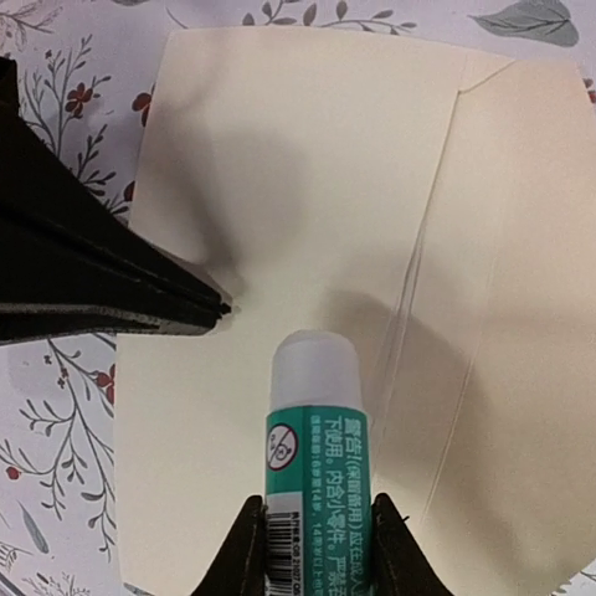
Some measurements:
If the items were listed from top to bottom as they appear in the image, would the cream envelope come before the small white cap seen at [316, 363]?
=> yes
Which side edge of the image is the cream envelope not close to, left or right?
=> left
If pixels are streamed from the bottom row upward, does the small white cap seen at [316, 363] arrive after the cream envelope?
=> no
